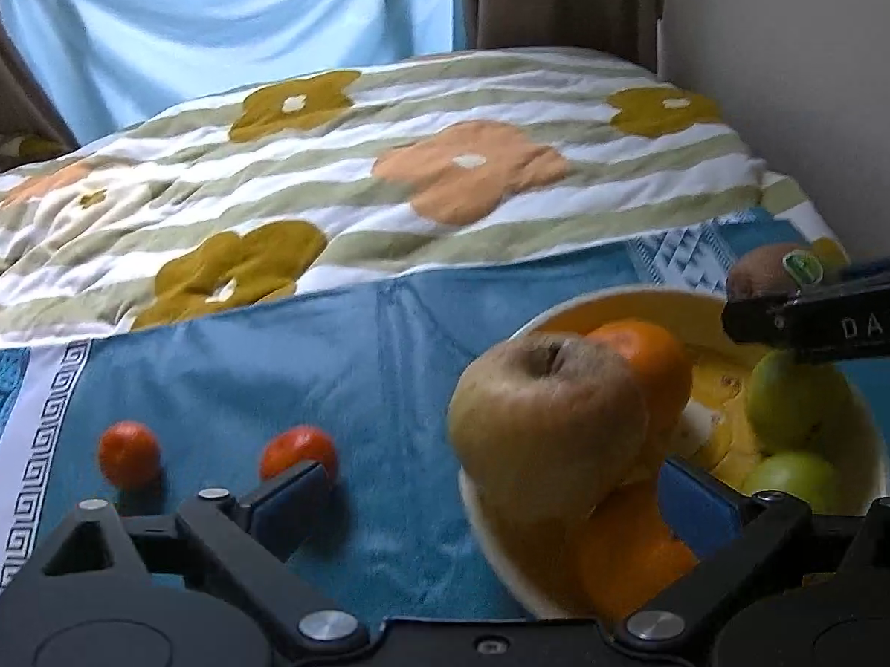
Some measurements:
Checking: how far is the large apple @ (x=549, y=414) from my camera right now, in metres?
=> 0.179
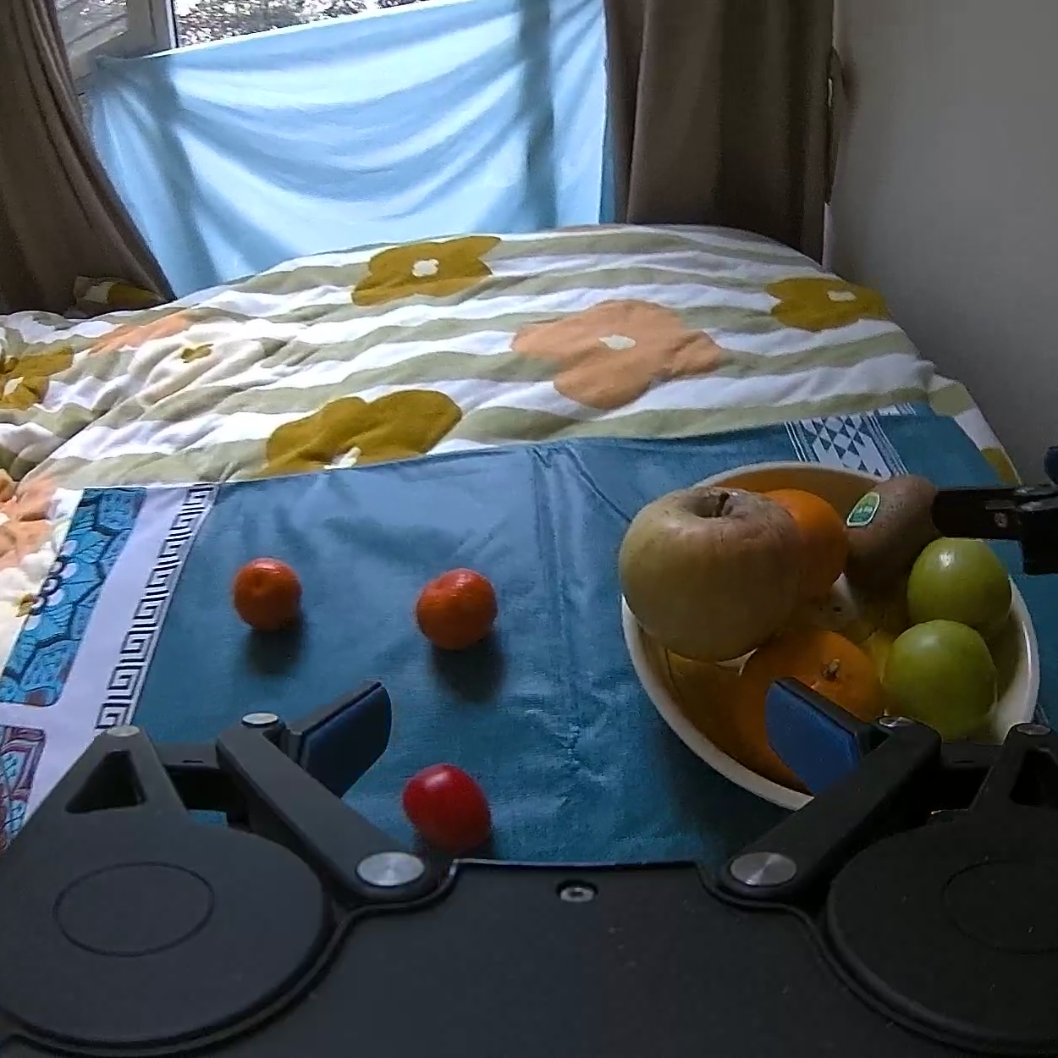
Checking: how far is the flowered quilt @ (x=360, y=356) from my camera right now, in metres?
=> 0.882
